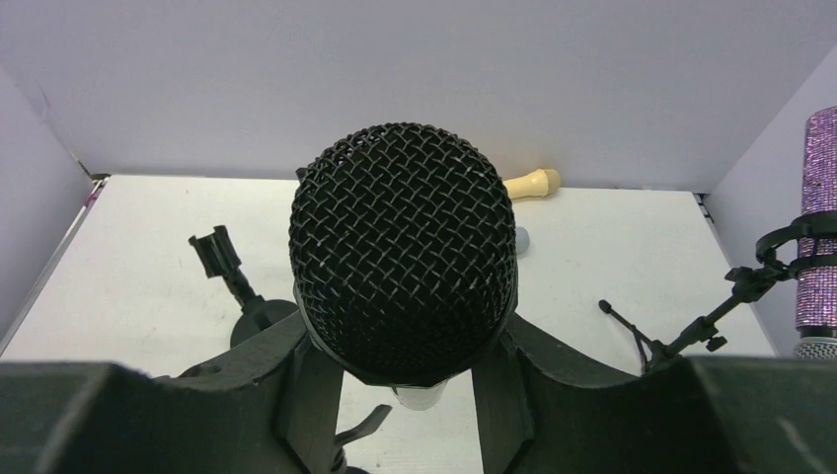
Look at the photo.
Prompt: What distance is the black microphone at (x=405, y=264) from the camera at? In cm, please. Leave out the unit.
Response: 8.3

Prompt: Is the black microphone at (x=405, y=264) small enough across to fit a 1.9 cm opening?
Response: No

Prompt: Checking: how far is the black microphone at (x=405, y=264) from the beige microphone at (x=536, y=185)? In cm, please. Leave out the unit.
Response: 71.9

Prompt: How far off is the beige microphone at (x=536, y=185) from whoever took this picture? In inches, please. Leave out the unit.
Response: 30.0

